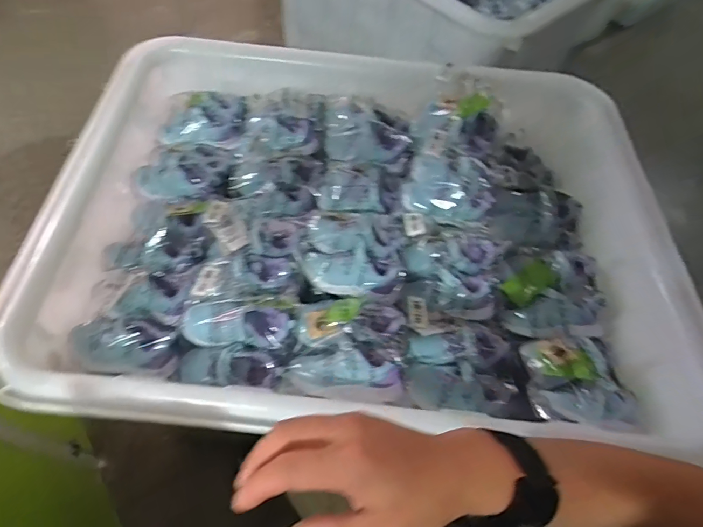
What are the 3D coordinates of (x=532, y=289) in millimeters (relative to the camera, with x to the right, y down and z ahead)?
(294, 43, 738)

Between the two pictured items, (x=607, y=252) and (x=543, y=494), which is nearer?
(x=543, y=494)

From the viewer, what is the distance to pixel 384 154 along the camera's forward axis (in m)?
0.830

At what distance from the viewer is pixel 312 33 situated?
4.747 ft

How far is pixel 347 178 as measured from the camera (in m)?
0.798

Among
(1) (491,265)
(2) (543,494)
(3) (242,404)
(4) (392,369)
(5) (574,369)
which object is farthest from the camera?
(1) (491,265)

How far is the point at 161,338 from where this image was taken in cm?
61.8

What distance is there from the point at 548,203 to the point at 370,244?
381mm

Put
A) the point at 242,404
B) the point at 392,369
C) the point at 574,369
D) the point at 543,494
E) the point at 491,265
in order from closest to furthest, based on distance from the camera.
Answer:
the point at 543,494
the point at 242,404
the point at 392,369
the point at 574,369
the point at 491,265

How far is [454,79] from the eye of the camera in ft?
2.889

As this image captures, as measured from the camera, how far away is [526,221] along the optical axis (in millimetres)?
845

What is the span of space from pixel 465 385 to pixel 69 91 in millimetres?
2468

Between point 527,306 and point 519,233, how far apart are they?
155 millimetres

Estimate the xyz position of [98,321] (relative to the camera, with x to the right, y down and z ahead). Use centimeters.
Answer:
(-37.5, 8.6, 60.5)

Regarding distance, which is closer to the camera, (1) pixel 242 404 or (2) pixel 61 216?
(1) pixel 242 404

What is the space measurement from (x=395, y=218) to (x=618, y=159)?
0.407 m

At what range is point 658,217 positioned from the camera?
752mm

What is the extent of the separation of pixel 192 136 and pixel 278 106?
0.187 meters

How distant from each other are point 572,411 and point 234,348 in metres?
0.486

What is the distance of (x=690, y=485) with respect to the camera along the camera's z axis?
0.343m

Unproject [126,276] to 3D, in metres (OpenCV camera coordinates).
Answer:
(-0.364, 0.022, 0.662)

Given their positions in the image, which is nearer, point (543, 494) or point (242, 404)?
point (543, 494)

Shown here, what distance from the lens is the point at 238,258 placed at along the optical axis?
26.16 inches
